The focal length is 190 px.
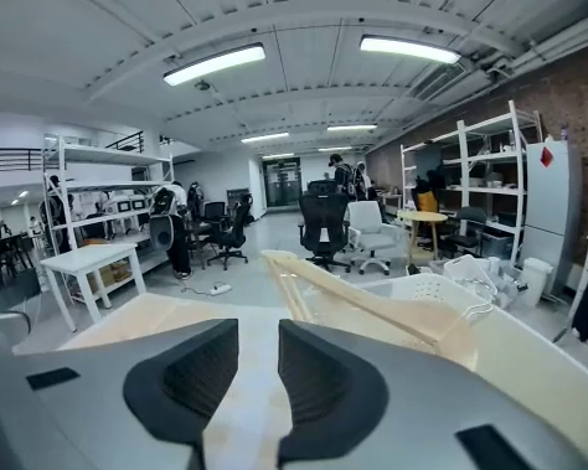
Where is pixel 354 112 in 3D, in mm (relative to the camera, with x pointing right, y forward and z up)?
(1570, 4105, 2967)

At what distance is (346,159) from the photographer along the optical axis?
16.679 ft

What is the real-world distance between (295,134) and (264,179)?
1.515 m

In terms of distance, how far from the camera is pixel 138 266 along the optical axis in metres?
1.285

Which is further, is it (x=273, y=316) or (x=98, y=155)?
(x=98, y=155)

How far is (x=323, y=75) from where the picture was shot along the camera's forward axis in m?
2.509

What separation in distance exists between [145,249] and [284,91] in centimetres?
395.0

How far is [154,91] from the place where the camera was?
6.476ft

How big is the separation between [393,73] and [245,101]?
2700 mm

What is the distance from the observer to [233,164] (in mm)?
4885

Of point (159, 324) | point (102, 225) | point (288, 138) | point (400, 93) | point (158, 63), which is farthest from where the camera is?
point (288, 138)

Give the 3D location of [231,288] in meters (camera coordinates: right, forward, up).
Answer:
(-0.721, 2.080, -0.637)

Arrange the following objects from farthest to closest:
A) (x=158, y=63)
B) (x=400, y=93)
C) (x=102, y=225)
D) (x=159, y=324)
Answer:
(x=400, y=93) > (x=102, y=225) > (x=158, y=63) > (x=159, y=324)

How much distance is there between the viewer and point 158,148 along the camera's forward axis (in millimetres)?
2978

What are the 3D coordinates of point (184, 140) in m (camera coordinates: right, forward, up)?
(-2.757, 3.970, 2.457)

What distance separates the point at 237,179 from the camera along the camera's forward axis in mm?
4965

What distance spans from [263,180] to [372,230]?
3608 mm

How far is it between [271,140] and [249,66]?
8.914ft

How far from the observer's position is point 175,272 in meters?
2.330

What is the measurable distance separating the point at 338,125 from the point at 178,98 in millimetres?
3584

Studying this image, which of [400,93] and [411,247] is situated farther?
[400,93]

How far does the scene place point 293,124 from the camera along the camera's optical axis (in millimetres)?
4716
